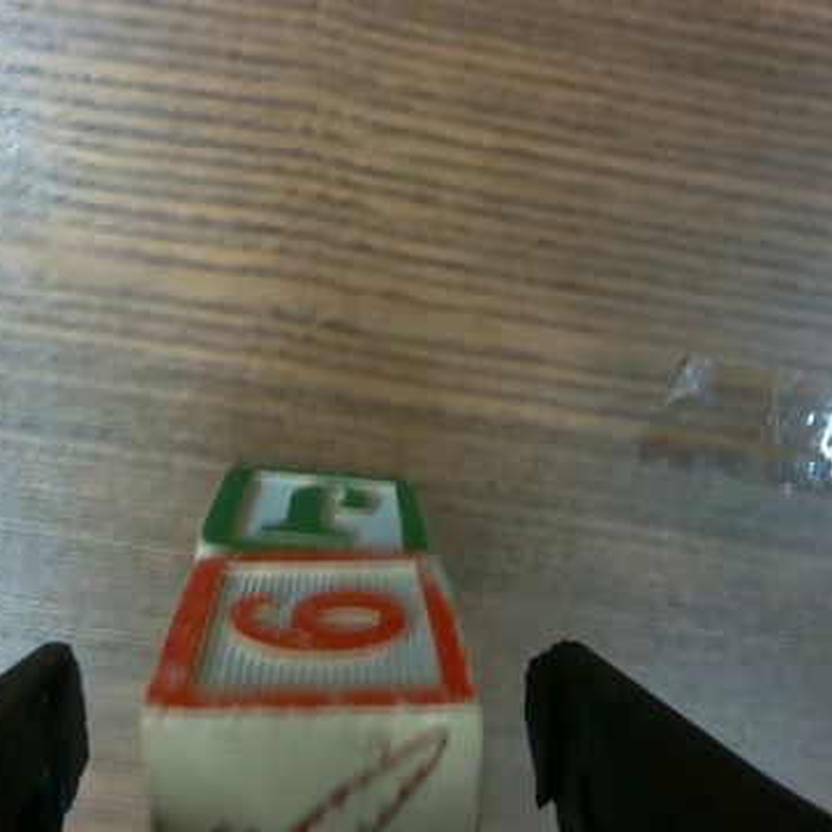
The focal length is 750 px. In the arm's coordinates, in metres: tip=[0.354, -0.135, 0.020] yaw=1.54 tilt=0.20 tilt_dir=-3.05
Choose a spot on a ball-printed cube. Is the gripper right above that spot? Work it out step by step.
Ball-printed cube: pixel (313, 708)
Spot straight below the gripper: (319, 570)
Error right in the image ≈ 0.002 m
Error up in the image ≈ 0.015 m, after correcting for the viewing angle (in raw pixels, the point is below the landing spot)
Image right, in the arm's axes = (cos(yaw), sin(yaw)) = (cos(1.54), sin(1.54)) = (0.031, 1.000)
Image up, in the arm's axes = (-sin(yaw), cos(yaw)) = (-1.000, 0.031)
Move = error right × image right + error up × image up = 0.002 × (0.031, 1.000) + 0.015 × (-1.000, 0.031) = (-0.015, 0.002) m
New position = tip + move = (0.354, -0.135) + (-0.015, 0.002) = (0.339, -0.133) m
Length of the move = √((-0.015)² + 0.002²) = 0.015 m
Lined up (within 0.02 m)? 0.015 < 0.02, so yes
